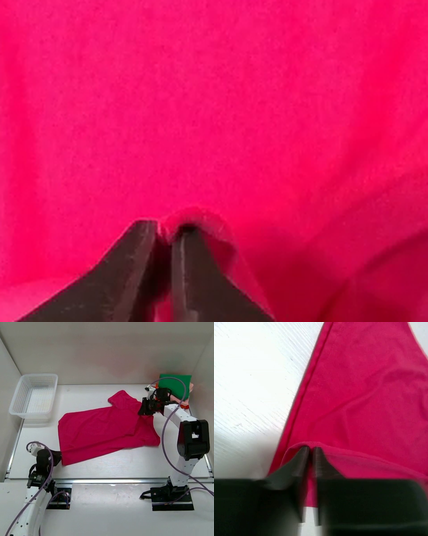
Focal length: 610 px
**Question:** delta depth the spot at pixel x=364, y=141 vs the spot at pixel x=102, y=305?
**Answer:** About 12.3 centimetres.

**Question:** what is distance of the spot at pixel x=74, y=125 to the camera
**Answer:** Approximately 25.7 centimetres.

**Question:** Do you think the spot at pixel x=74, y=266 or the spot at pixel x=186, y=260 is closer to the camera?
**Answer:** It's the spot at pixel x=186, y=260.

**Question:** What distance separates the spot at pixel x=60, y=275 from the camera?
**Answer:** The camera is 26.9 centimetres from the spot at pixel x=60, y=275.

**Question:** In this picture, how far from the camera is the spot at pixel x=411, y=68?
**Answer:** About 21.0 centimetres from the camera.

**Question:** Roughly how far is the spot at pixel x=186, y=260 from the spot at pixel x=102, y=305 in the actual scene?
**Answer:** It comes to 2.7 centimetres.

